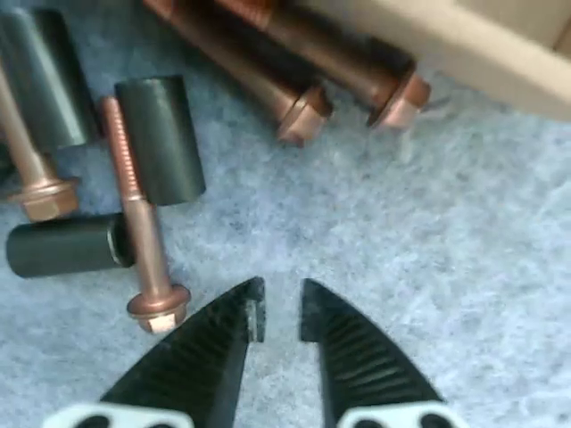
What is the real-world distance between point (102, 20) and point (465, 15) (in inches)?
3.78

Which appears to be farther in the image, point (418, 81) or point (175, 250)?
point (175, 250)

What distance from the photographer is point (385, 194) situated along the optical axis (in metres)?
0.129

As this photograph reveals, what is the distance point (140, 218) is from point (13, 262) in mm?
43

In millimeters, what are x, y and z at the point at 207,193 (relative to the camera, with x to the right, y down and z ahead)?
(-29, -7, 130)

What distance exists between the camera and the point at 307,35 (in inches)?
4.13

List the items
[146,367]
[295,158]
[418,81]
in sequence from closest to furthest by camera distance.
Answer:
[146,367]
[418,81]
[295,158]

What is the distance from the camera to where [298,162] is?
12.6 cm

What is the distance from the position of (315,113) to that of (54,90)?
6.8cm

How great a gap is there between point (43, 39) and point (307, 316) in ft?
0.325

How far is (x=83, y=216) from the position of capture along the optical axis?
0.437 feet

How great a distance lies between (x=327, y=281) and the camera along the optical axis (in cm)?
14.2

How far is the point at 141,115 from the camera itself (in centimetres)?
10.6

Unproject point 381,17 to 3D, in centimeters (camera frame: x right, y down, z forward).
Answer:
(1.6, -3.7, 7.6)

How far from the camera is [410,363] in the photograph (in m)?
0.090

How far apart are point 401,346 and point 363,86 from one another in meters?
0.097

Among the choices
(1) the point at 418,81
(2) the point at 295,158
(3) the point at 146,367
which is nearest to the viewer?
(3) the point at 146,367

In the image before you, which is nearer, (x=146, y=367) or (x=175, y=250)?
(x=146, y=367)

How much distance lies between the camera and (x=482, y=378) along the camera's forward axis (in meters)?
0.157

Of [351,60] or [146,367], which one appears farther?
[351,60]

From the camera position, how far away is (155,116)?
4.15 inches

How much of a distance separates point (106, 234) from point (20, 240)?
2.8 cm

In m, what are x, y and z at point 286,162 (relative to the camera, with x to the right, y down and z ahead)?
(-0.003, -0.016, 0.126)
